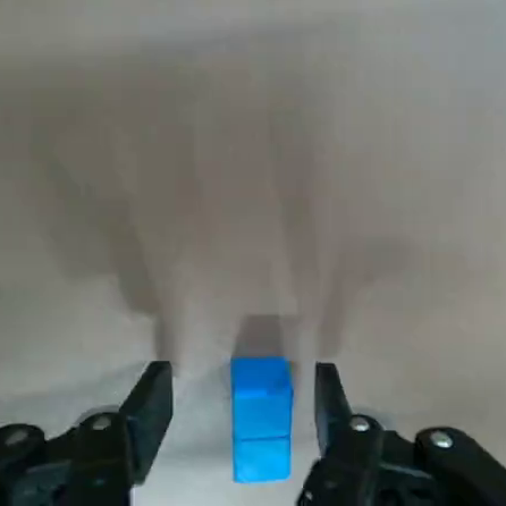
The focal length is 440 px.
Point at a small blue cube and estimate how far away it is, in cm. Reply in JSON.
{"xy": [262, 393], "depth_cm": 14.3}
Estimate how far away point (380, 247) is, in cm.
14.7
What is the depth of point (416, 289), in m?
0.153
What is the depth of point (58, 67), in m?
0.122
